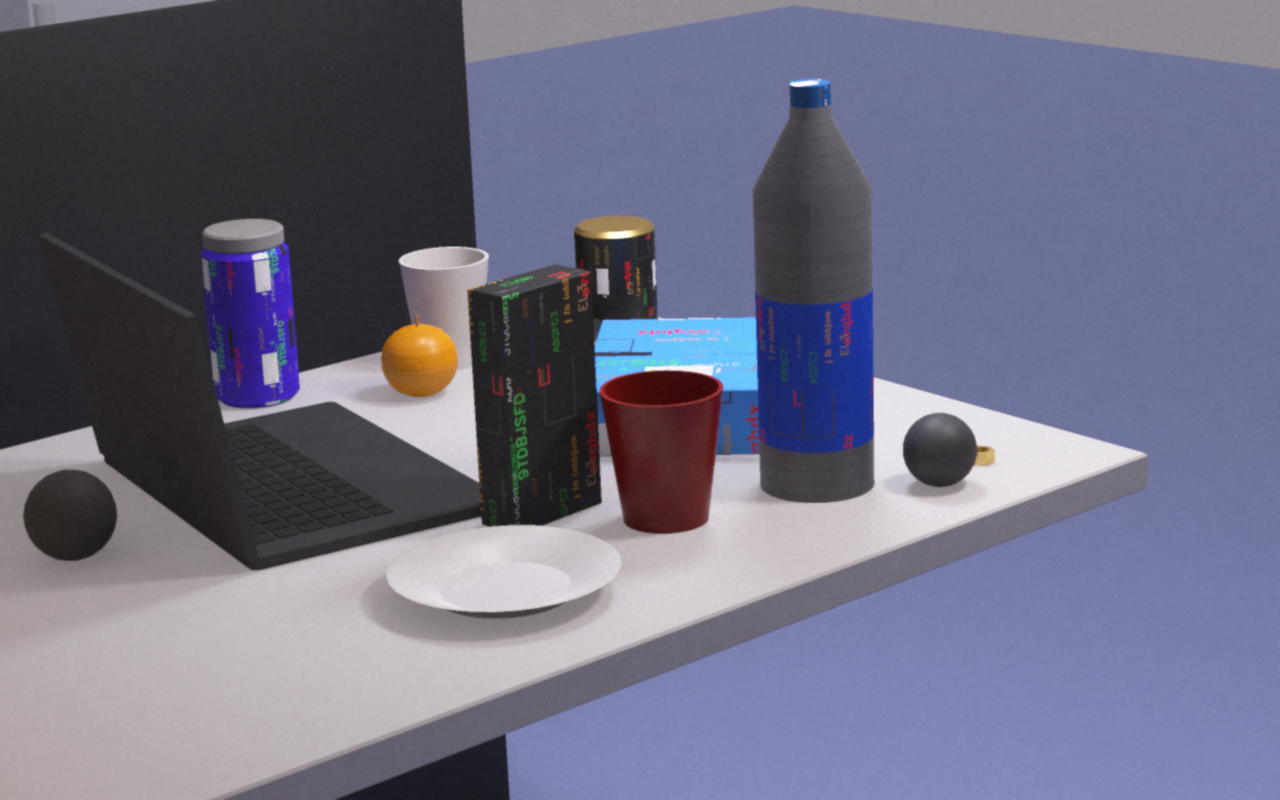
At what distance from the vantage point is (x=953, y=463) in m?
1.871

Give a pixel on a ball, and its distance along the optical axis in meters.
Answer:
(939, 449), 1.869 meters

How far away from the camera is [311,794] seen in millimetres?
1489

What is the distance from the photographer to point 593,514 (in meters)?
1.873

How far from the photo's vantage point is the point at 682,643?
1666 mm

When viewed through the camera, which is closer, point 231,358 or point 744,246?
point 231,358

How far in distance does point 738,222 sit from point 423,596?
3.790m

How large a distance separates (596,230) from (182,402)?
581 millimetres

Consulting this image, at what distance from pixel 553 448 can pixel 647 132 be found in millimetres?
4615

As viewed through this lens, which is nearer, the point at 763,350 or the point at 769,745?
the point at 763,350

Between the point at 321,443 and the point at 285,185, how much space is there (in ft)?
1.627

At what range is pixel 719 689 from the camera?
10.161 ft

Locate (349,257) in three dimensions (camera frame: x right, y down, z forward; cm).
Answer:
(-29.2, -14.3, 251.1)

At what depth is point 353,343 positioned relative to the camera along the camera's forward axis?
2.536m

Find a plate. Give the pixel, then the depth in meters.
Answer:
[503,570], 1.760 meters

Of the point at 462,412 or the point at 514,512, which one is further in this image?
the point at 462,412

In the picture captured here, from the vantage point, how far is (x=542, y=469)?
184.2cm

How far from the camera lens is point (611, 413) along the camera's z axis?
180.7cm

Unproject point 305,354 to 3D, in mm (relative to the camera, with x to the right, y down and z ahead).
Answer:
(-335, -46, 2500)
